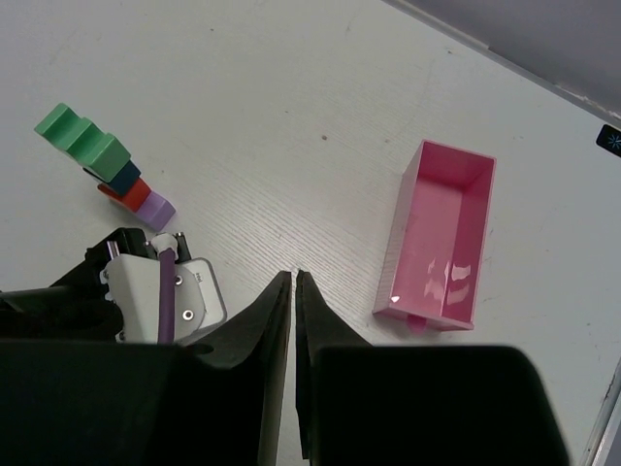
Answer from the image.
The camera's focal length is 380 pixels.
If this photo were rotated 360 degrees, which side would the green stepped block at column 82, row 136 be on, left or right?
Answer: Left
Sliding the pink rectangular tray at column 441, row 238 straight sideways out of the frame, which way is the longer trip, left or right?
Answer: Left
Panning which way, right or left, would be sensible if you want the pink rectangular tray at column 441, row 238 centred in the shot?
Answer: Right
